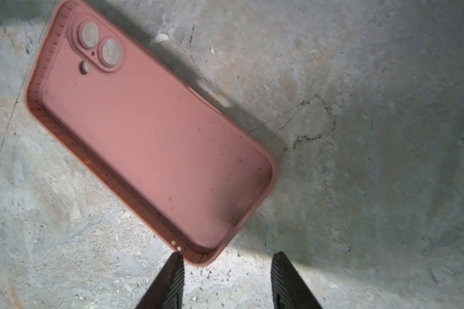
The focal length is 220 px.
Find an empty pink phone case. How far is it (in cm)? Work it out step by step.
Location: (150, 125)
Opposite edges: (39, 51), (246, 221)
Size in the image = √((246 - 39)² + (221 - 51)²) = 268 px
True size ≈ 15.3 cm
Depth = focal length · true size / size in the image = 220 · 15.3 / 268 = 12.6 cm
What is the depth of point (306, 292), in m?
0.066
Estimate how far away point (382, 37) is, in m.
0.098
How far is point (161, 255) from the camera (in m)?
0.133
